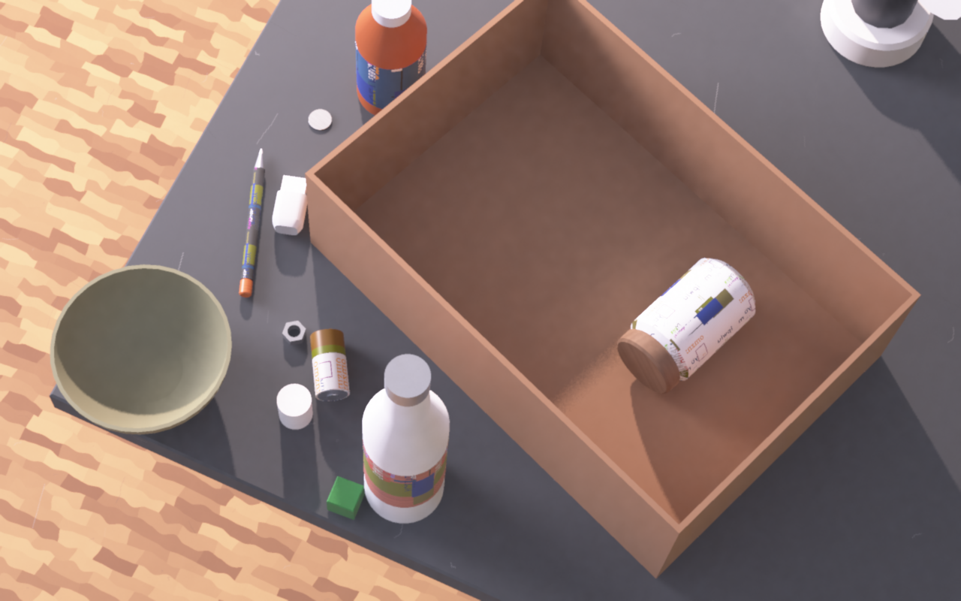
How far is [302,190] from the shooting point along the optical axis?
149.1cm

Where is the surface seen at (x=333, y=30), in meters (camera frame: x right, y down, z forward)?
(-0.123, -0.226, 1.571)

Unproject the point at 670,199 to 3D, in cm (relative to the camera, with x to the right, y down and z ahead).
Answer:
(15.4, -8.2, 152.0)

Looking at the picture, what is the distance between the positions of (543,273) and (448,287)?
0.251 ft

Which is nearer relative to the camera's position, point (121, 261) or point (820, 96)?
point (820, 96)

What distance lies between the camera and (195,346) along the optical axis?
1444 millimetres

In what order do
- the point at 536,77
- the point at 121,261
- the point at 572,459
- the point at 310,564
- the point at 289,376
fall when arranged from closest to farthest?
the point at 572,459 → the point at 289,376 → the point at 536,77 → the point at 310,564 → the point at 121,261

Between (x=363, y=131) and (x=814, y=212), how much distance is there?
0.34 meters

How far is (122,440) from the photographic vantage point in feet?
7.70

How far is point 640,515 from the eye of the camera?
4.351 ft

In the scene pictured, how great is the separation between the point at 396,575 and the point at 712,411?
3.037 feet

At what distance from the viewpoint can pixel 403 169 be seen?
59.80 inches

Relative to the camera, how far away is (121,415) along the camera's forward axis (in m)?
1.42

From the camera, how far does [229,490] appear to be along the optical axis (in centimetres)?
232.7

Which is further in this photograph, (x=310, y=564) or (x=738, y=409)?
(x=310, y=564)

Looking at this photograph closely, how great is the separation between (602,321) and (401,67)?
25.4 cm

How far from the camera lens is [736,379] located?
4.791 feet
